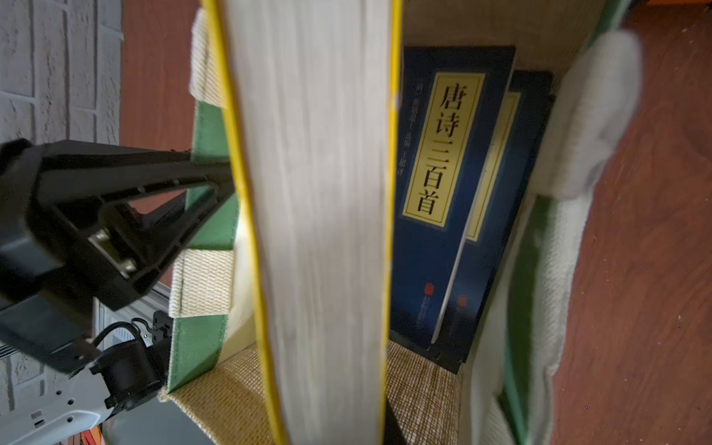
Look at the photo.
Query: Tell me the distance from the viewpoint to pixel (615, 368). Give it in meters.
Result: The camera is 0.269 m from pixel (615, 368).
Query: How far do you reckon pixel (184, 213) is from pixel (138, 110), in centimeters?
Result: It comes to 48.5 cm.
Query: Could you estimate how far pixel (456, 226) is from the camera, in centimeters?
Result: Roughly 19.1 cm from the viewpoint.
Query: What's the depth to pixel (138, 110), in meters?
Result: 0.497 m, roughly.
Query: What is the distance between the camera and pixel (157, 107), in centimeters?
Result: I'd estimate 47.8 cm.
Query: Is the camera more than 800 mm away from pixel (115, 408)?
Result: no
